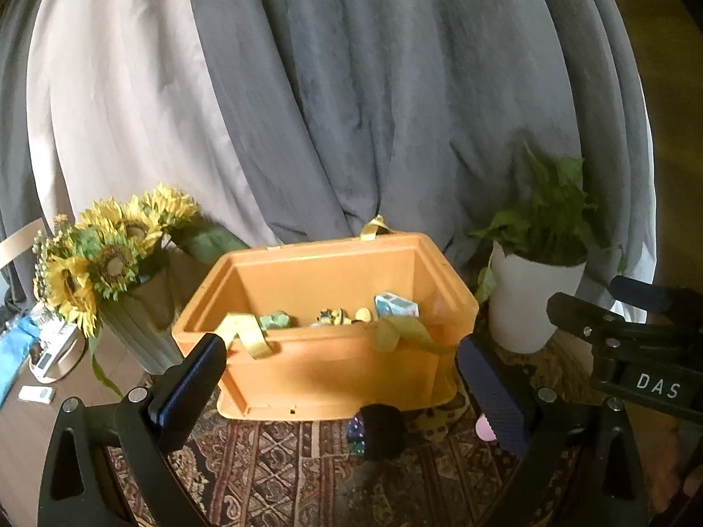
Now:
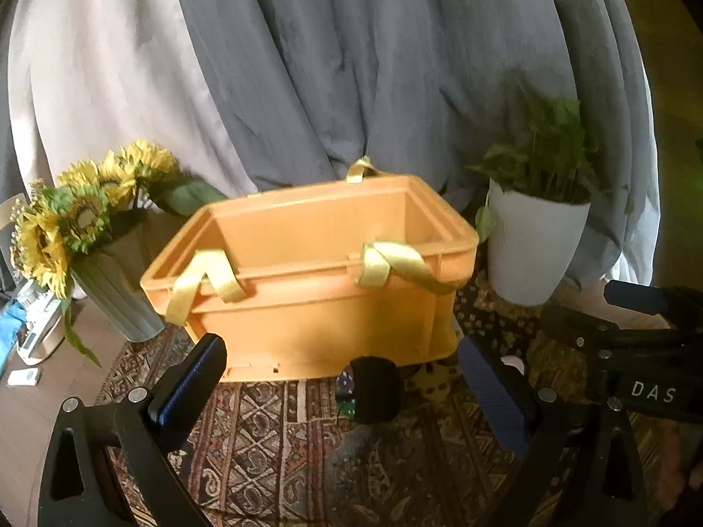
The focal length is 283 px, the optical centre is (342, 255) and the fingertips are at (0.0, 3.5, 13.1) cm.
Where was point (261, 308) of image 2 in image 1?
[283, 360]
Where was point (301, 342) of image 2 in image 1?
[316, 388]
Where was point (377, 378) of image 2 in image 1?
[383, 422]
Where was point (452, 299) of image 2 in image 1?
[452, 355]
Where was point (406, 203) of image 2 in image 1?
[414, 260]
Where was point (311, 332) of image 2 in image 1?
[325, 380]
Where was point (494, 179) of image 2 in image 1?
[498, 241]
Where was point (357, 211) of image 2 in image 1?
[369, 267]
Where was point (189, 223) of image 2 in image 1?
[212, 273]
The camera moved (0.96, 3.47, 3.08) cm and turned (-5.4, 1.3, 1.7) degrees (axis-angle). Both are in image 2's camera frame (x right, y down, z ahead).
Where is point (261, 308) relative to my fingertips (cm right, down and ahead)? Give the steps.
Match in image 1: (283, 360)
Lens distortion: too large to triangulate
Depth by eye ≈ 23.0 cm
Right of the camera ≈ -6.8 cm
Down from the camera ≈ 4.5 cm
Offset = (right, down, depth) − fingertips = (-6.8, 4.5, 23.0) − (0.0, 3.5, 13.1) = (-6.8, 1.0, 9.9) cm
Is that point where the fingertips would close? no
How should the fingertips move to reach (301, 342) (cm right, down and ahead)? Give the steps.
Match in image 1: (316, 388)
Lens distortion: too large to triangulate
Depth by eye ≈ 25.9 cm
Right of the camera ≈ -3.9 cm
Down from the camera ≈ 8.3 cm
Offset = (right, down, depth) − fingertips = (-3.9, 8.3, 25.9) − (0.0, 3.5, 13.1) = (-3.9, 4.8, 12.8) cm
Is that point where the fingertips would close? no
